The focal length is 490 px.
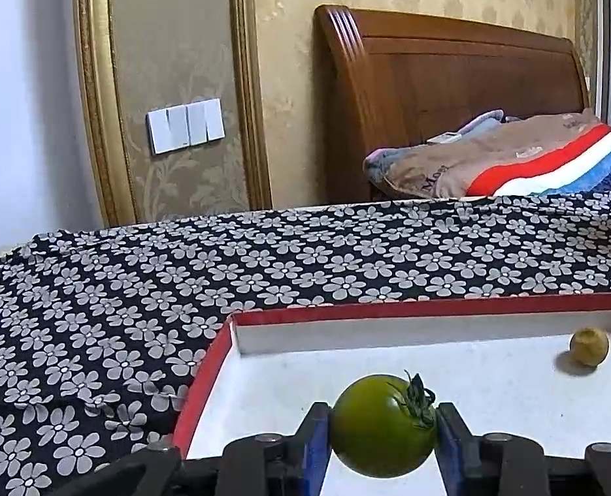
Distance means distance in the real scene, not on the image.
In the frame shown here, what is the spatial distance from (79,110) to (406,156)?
77.9cm

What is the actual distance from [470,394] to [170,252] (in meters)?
0.397

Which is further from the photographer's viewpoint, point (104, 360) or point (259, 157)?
point (259, 157)

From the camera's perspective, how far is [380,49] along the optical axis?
1290mm

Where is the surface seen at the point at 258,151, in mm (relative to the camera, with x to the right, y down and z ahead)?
(-115, -229, 1148)

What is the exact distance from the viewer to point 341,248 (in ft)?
1.757

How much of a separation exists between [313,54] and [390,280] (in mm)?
960

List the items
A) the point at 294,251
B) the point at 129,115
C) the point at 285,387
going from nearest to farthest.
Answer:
the point at 285,387
the point at 294,251
the point at 129,115

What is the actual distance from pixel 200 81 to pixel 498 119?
1.087 m

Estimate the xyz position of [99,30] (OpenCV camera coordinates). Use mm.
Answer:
(-409, -423, 822)

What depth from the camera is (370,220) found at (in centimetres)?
59.8

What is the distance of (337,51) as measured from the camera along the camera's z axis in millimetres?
1200

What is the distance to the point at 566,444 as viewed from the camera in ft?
0.782

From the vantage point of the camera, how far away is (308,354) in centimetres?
34.8

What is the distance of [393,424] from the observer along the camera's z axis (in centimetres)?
12.6

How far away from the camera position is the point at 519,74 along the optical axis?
177.5cm

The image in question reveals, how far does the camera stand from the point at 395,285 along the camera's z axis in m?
0.449

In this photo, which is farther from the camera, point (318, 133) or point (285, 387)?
point (318, 133)

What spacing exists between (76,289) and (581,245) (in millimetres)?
578

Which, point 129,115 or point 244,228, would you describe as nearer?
point 244,228

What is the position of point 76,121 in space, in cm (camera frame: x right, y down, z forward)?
(-47.5, -26.4, 90.7)

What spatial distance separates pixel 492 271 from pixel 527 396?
194 mm

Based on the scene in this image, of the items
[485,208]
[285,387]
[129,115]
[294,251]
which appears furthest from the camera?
[129,115]
